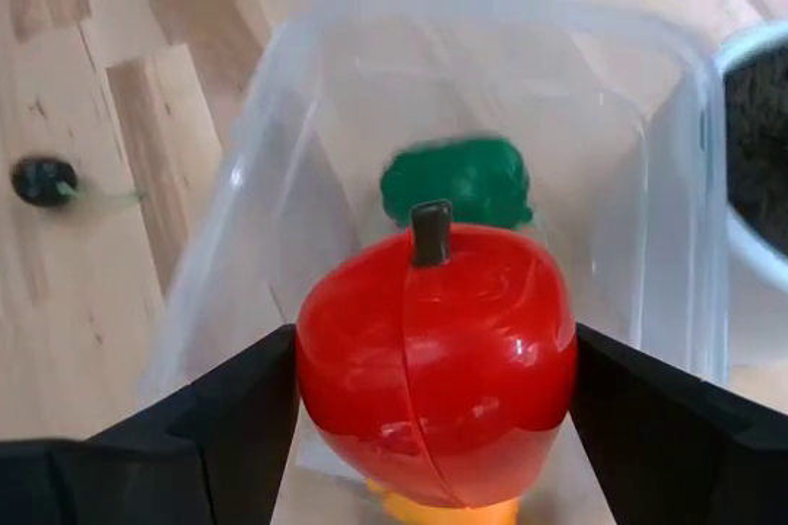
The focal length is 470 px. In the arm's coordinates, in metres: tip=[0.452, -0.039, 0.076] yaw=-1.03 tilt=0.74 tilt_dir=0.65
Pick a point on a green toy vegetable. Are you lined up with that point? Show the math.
Green toy vegetable: at (456, 178)
Going straight down, the gripper lands at: (437, 343)
Gap right in the picture ≈ 0.009 m
Gap up in the picture ≈ 0.066 m
Picture right, in the arm's axes = (cos(yaw), sin(yaw)) = (cos(-1.03), sin(-1.03)) = (0.515, -0.857)
Picture up, in the arm's axes = (-sin(yaw), cos(yaw)) = (0.857, 0.515)
Move = gap right × picture right + gap up × picture up = 0.009 × (0.515, -0.857) + 0.066 × (0.857, 0.515) = (0.061, 0.026) m
Goal = tip + move = (0.452, -0.039) + (0.061, 0.026) = (0.513, -0.013) m
Length of the move = √(0.061² + 0.026²) = 0.066 m
Lined up (within 0.02 m)? 0.066 ≥ 0.02, so no
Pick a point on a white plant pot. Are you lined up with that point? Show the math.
White plant pot: at (777, 219)
Going straight down, the gripper lands at: (437, 343)
Gap right in the picture ≈ 0.091 m
Gap up in the picture ≈ 0.034 m
Picture right, in the arm's axes = (cos(yaw), sin(yaw)) = (cos(-1.03), sin(-1.03)) = (0.515, -0.857)
Picture up, in the arm's axes = (-sin(yaw), cos(yaw)) = (0.857, 0.515)
Move = gap right × picture right + gap up × picture up = 0.091 × (0.515, -0.857) + 0.034 × (0.857, 0.515) = (0.076, -0.060) m
Goal = tip + move = (0.452, -0.039) + (0.076, -0.060) = (0.528, -0.099) m
Length of the move = √(0.076² + (-0.060)²) = 0.097 m
Lined up (within 0.02 m)? 0.097 ≥ 0.02, so no
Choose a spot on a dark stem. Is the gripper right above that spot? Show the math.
Dark stem: at (431, 235)
Going straight down, the gripper lands at: (437, 343)
Gap right in the picture ≈ 0.000 m
Gap up in the picture ≈ 0.013 m
Picture right, in the arm's axes = (cos(yaw), sin(yaw)) = (cos(-1.03), sin(-1.03)) = (0.515, -0.857)
Picture up, in the arm's axes = (-sin(yaw), cos(yaw)) = (0.857, 0.515)
Move = gap right × picture right + gap up × picture up = 0.000 × (0.515, -0.857) + 0.013 × (0.857, 0.515) = (0.011, 0.007) m
Goal = tip + move = (0.452, -0.039) + (0.011, 0.007) = (0.463, -0.032) m
Length of the move = √(0.011² + 0.007²) = 0.013 m
Lined up (within 0.02 m)? 0.013 < 0.02, so yes
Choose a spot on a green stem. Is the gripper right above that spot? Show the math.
Green stem: at (45, 178)
Going straight down, the gripper lands at: (437, 343)
Gap right in the picture ≈ -0.169 m
Gap up in the picture ≈ 0.086 m
Picture right, in the arm's axes = (cos(yaw), sin(yaw)) = (cos(-1.03), sin(-1.03)) = (0.515, -0.857)
Picture up, in the arm's axes = (-sin(yaw), cos(yaw)) = (0.857, 0.515)
Move = gap right × picture right + gap up × picture up = -0.169 × (0.515, -0.857) + 0.086 × (0.857, 0.515) = (-0.013, 0.189) m
Goal = tip + move = (0.452, -0.039) + (-0.013, 0.189) = (0.439, 0.150) m
Length of the move = √((-0.013)² + 0.189²) = 0.189 m
Lined up (within 0.02 m)? 0.189 ≥ 0.02, so no
